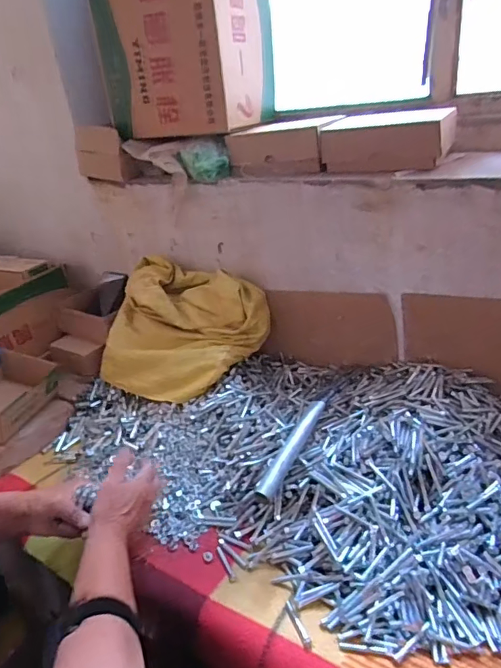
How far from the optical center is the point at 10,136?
1165 millimetres

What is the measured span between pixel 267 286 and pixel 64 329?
0.532 meters

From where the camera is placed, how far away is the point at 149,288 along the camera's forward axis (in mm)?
888

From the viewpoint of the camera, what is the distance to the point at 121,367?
926 millimetres

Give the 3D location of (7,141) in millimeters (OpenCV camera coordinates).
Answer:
(-595, -471, 1177)

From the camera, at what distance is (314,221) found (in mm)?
792

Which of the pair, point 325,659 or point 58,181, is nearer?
point 325,659

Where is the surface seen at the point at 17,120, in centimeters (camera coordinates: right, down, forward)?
(-55.2, -50.5, 113.7)

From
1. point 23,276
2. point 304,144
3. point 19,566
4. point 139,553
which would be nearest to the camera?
point 139,553

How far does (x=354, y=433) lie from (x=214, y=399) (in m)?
0.253

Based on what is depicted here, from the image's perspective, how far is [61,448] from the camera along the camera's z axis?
91.9 cm

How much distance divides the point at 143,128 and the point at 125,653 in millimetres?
836

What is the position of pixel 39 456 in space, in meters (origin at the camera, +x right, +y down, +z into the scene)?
(-0.394, 0.229, 0.895)

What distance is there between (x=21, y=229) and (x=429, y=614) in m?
1.238

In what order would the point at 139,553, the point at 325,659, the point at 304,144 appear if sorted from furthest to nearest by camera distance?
the point at 304,144, the point at 139,553, the point at 325,659

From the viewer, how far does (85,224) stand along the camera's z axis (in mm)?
1091

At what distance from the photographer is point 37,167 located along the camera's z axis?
116.9 cm

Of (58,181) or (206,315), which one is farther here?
(58,181)

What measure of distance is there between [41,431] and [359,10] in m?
0.952

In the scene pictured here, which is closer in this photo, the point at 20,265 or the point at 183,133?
the point at 183,133

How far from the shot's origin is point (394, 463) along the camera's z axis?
646 mm

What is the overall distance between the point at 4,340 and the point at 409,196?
2.812 feet

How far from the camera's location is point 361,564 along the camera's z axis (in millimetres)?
581
